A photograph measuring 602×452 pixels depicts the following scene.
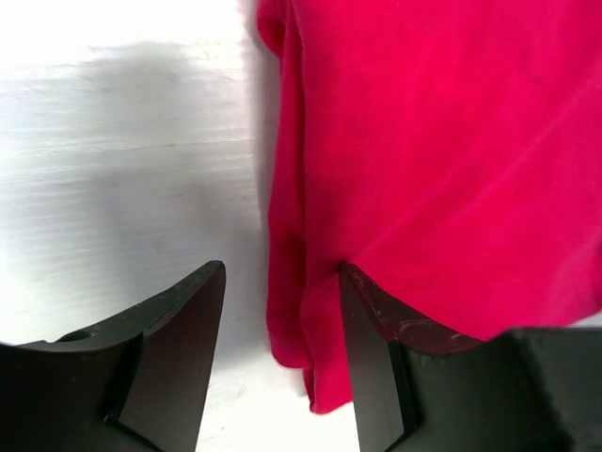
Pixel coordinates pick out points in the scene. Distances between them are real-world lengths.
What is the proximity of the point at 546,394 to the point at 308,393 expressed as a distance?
0.184m

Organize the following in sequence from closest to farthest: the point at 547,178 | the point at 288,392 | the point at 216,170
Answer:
the point at 216,170, the point at 547,178, the point at 288,392

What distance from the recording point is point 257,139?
0.462 ft

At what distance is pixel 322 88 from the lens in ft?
0.382

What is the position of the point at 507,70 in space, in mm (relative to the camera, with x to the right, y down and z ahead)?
(81, -60, 138)

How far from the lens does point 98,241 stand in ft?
0.448

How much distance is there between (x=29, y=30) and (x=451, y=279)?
193 millimetres

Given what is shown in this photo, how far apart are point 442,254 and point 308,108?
0.325ft

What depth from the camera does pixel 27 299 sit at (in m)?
0.137

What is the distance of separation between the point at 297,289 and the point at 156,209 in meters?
0.066

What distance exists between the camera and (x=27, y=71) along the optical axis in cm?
10.8

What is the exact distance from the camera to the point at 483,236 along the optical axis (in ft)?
0.587

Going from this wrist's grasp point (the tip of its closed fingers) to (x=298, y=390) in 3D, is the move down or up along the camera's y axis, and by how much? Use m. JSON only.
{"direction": "down", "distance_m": 0.074}

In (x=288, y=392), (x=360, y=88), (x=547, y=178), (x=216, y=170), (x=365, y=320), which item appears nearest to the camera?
(x=365, y=320)

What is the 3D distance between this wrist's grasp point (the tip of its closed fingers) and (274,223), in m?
0.020

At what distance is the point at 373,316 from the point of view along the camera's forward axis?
0.291 feet

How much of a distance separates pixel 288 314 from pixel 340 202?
5.9 centimetres

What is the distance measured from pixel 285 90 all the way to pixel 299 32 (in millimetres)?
18

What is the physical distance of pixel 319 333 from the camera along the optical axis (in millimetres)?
167

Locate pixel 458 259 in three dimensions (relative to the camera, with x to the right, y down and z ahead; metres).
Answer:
(0.080, 0.015, 0.180)

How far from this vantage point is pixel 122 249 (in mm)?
141

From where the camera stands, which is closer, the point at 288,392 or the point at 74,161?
the point at 74,161

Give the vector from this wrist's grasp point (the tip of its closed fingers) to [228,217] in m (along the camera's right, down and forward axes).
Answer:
(-0.021, -0.021, 0.001)

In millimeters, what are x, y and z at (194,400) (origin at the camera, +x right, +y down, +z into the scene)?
(-29, 50, 107)

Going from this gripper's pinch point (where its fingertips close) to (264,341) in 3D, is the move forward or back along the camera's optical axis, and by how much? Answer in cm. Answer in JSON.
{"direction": "forward", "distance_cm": 3.5}
